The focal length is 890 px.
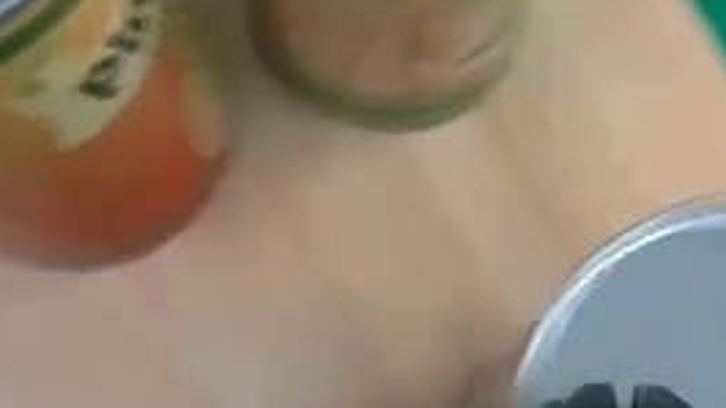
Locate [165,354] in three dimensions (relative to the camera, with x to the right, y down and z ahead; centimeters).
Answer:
(-4.2, 3.3, 20.6)

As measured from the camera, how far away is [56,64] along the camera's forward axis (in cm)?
13.8

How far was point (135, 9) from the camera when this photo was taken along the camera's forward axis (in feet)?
0.489

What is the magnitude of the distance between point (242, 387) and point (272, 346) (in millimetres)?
11

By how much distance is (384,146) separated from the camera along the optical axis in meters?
0.221

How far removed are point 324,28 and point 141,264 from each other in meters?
0.071

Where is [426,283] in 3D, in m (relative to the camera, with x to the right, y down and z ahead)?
(0.015, 0.019, 0.211)

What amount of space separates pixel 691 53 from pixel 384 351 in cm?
11.3

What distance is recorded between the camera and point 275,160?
0.220 meters

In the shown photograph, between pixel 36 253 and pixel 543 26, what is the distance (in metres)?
0.129

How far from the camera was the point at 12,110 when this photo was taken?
0.140m

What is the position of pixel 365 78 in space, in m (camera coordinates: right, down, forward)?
(0.002, -0.026, 0.197)

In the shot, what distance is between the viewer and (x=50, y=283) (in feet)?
0.696

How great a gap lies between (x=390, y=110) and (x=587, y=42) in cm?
5.8

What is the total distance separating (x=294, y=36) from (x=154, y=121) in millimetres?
35

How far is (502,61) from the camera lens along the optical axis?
0.212 meters

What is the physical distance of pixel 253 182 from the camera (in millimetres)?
219

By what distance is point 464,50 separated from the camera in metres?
0.188
